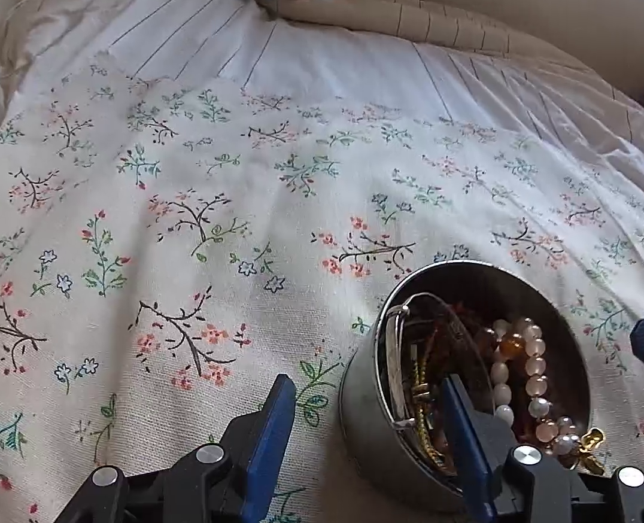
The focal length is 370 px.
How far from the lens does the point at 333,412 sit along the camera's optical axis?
0.137m

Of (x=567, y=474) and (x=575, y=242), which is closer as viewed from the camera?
(x=567, y=474)

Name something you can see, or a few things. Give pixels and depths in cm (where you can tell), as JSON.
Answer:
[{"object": "pale bead bracelet", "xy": [532, 365]}, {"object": "silver bangle", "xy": [397, 356]}, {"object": "gold charm", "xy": [589, 443], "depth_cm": 9.6}, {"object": "floral bedspread", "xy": [128, 261], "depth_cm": 19.1}]

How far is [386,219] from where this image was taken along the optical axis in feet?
0.734

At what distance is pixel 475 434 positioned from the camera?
0.078 m

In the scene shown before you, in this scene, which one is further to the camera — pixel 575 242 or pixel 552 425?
pixel 575 242

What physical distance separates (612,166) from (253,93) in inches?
19.31

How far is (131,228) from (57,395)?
0.115m

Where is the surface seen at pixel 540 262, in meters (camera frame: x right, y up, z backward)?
(0.135, 0.001, -0.200)

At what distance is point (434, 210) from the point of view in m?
0.231

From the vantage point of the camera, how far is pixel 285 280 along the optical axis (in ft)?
0.581

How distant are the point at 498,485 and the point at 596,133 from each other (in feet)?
1.927

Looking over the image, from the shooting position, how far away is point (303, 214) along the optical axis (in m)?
0.212

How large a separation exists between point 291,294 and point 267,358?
35 millimetres

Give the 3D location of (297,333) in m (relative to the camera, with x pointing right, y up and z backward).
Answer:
(-0.011, -0.031, -0.159)

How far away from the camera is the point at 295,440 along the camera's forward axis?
0.128 m

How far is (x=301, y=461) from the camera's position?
12.3 cm

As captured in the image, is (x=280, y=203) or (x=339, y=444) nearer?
(x=339, y=444)
